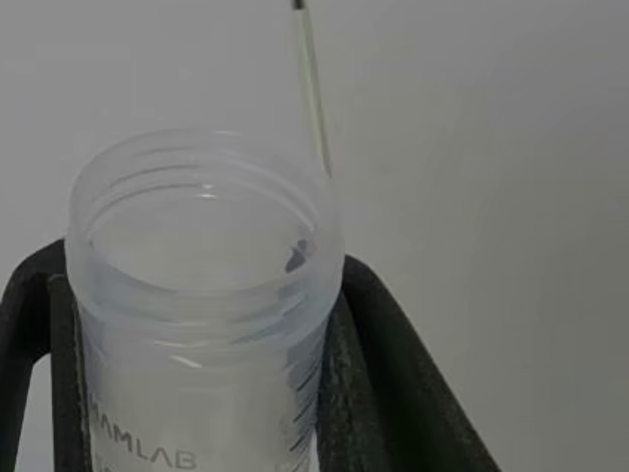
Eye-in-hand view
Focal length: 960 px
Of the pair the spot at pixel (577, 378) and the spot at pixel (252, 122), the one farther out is the spot at pixel (577, 378).
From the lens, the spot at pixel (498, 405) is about 47 cm away.
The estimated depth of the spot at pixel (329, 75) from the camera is 35 cm.
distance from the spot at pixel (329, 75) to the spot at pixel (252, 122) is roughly 3 cm
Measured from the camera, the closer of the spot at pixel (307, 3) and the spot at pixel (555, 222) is the spot at pixel (307, 3).
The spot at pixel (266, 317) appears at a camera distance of 11 cm.
